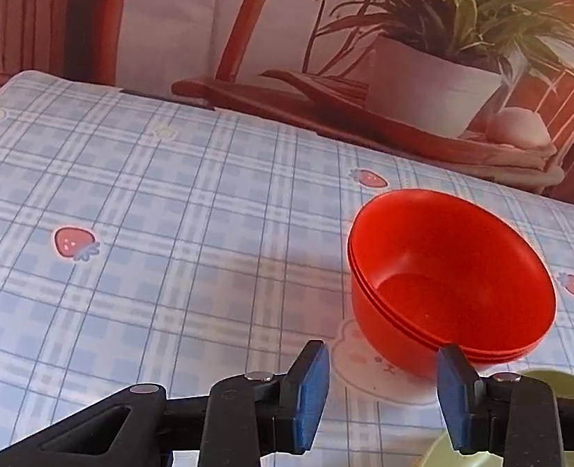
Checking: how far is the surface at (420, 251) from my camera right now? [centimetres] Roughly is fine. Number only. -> 30
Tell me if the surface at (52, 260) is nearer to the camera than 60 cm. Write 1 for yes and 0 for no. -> 1
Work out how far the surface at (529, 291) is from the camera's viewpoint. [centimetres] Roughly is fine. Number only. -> 27
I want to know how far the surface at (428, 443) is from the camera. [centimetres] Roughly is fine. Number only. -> 24
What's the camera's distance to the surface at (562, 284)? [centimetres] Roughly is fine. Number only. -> 36
